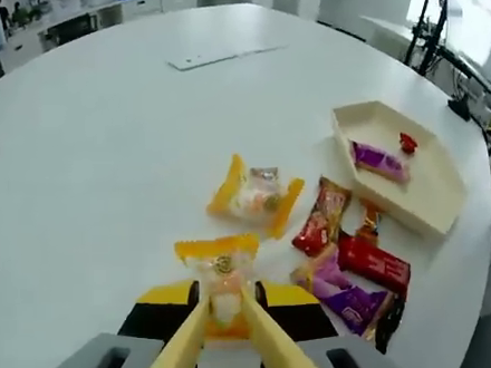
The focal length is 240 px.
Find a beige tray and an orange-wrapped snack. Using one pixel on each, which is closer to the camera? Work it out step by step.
Beige tray: at (427, 204), depth: about 20.5 cm
Orange-wrapped snack: at (251, 194), depth: about 17.5 cm
Compare the depths: 17.5 < 20.5
Closer to the camera: orange-wrapped snack
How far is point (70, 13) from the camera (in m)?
1.30
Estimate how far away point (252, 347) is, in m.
0.13
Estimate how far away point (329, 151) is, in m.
0.26
